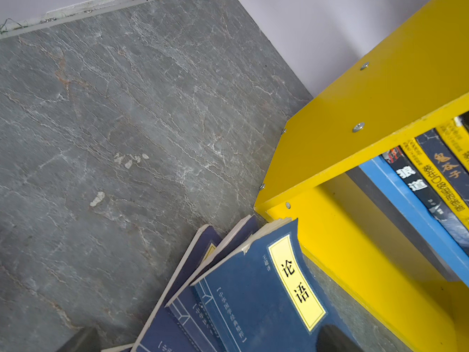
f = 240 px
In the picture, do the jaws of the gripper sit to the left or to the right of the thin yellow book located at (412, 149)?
left
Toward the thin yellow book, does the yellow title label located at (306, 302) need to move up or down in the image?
up
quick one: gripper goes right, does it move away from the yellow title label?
no
